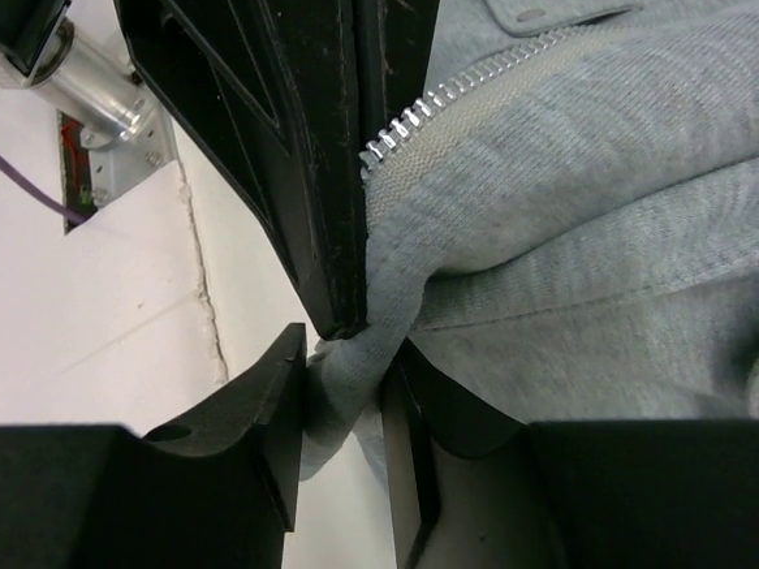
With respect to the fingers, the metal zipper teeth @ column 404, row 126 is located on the right.
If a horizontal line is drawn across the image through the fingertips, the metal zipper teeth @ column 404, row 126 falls above it.
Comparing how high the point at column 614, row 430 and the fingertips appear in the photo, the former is lower.
